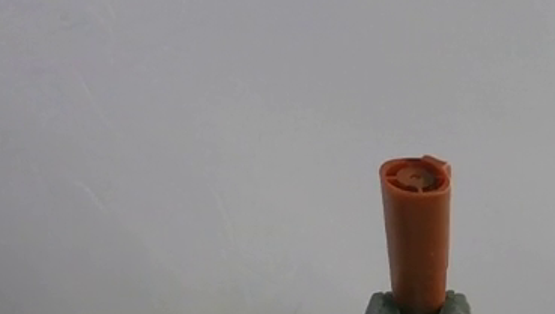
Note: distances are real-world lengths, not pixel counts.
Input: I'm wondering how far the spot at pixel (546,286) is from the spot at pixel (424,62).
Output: 28.5 cm
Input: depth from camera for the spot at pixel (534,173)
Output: 68.0 cm
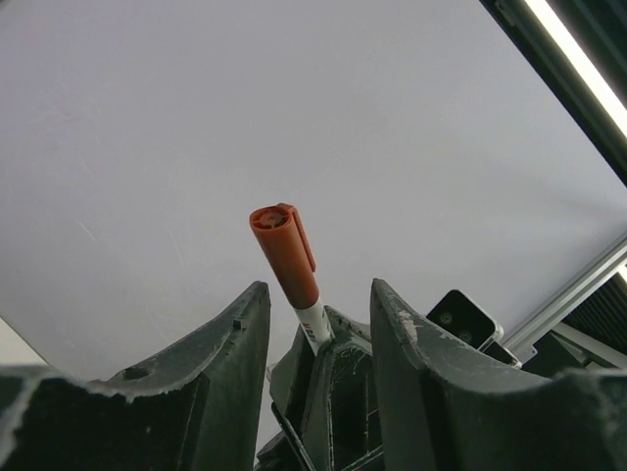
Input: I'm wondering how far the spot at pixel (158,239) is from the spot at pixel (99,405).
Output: 73.5 cm
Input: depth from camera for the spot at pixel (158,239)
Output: 73.3 cm
